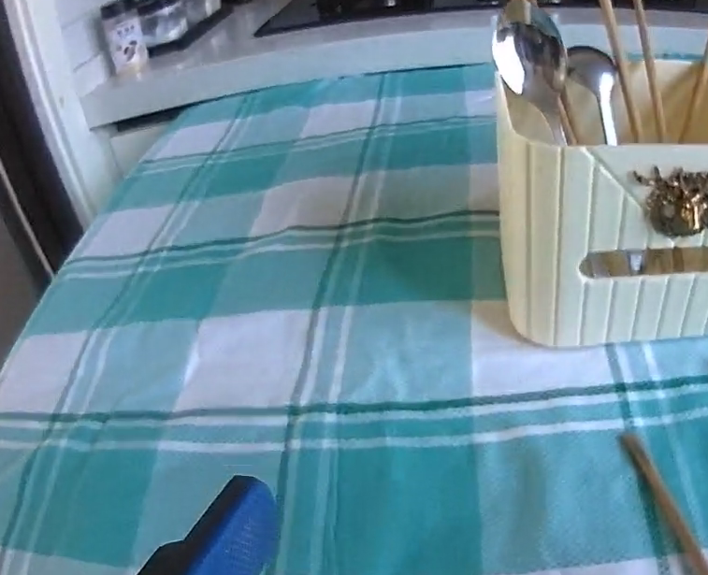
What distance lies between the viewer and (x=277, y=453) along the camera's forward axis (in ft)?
0.949

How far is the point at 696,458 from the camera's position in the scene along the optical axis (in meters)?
0.229

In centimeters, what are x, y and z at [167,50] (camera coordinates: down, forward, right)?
(-36.1, 81.9, -30.7)

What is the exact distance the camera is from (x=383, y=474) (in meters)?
0.267

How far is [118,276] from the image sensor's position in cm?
45.7

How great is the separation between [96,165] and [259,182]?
0.408 meters

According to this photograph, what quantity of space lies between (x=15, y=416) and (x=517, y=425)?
335 mm

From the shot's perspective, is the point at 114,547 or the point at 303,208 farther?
the point at 303,208

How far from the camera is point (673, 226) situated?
24.0 cm

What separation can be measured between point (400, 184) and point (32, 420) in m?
0.336

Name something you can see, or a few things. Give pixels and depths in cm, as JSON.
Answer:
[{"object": "cream ribbed utensil holder", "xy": [657, 226], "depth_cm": 24.2}, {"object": "teal checked tablecloth", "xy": [321, 376], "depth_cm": 32.3}]

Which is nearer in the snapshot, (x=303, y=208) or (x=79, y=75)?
(x=303, y=208)

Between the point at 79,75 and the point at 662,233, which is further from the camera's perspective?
the point at 79,75

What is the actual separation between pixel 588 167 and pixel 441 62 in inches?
19.14

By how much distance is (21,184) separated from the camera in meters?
0.757

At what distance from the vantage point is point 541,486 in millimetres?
241

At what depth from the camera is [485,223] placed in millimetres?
405

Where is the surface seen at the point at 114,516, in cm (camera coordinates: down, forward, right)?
(11.7, 27.7, -13.6)
